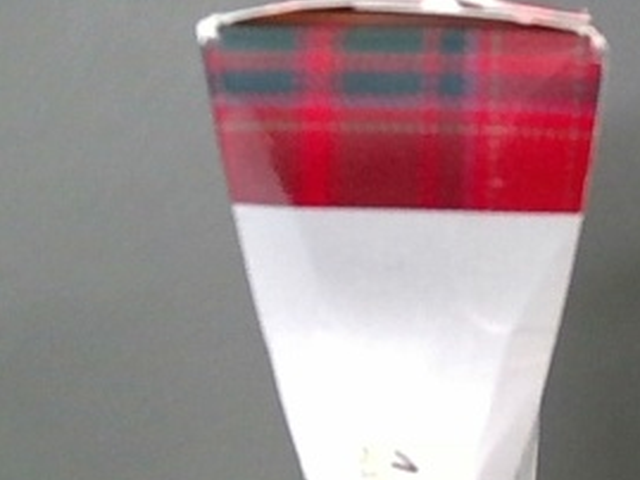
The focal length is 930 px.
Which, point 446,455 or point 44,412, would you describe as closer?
point 446,455

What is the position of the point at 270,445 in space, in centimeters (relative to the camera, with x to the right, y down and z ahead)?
(-2.2, 9.4, 42.4)

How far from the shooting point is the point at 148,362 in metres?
0.425

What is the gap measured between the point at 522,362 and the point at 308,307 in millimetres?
28

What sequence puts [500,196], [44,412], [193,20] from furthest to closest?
[44,412]
[193,20]
[500,196]

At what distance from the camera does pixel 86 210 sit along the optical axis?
418mm

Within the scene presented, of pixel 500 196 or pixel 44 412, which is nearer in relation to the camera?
pixel 500 196

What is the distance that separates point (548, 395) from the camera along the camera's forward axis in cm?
40.3

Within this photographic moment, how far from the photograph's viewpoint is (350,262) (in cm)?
11.7

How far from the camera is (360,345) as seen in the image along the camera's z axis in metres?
0.117

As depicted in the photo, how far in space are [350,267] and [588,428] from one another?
12.62 inches

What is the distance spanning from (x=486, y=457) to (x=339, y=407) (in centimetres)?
2.0

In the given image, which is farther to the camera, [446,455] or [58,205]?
[58,205]

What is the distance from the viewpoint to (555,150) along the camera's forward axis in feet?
0.363

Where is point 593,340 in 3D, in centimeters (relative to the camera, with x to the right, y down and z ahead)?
(12.2, 4.5, 39.7)

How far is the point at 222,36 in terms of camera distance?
114 millimetres

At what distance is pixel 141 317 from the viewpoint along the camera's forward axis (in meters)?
0.422

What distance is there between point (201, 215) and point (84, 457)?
0.124m

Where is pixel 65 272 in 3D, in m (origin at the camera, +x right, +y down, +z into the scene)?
(-0.106, 0.015, 0.423)

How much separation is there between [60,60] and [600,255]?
0.784 ft

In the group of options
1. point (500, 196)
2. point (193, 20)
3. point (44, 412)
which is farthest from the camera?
point (44, 412)

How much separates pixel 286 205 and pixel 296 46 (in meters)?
0.019

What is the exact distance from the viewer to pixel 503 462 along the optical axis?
0.116 meters
